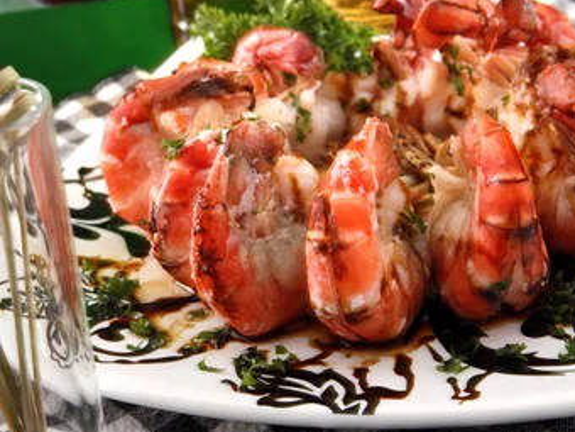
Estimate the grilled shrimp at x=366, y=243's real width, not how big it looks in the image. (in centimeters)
4 cm.
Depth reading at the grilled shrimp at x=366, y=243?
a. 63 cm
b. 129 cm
a
